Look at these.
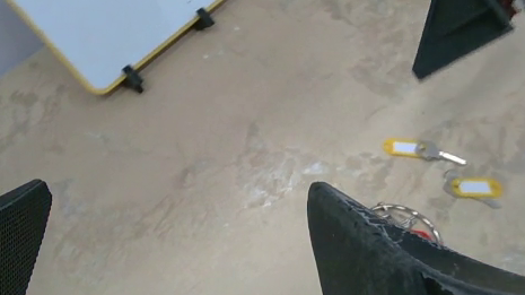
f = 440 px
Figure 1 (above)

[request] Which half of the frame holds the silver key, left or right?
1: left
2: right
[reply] 2
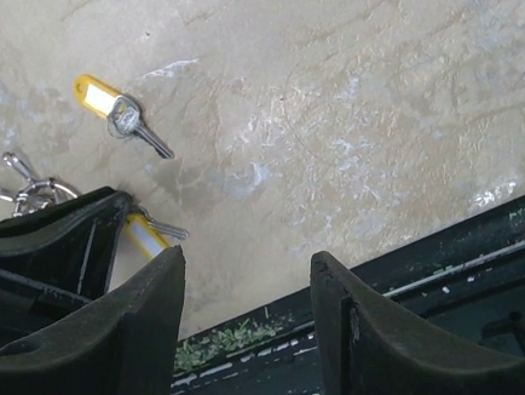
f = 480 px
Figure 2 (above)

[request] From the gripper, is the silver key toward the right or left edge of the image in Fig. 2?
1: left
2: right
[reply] 1
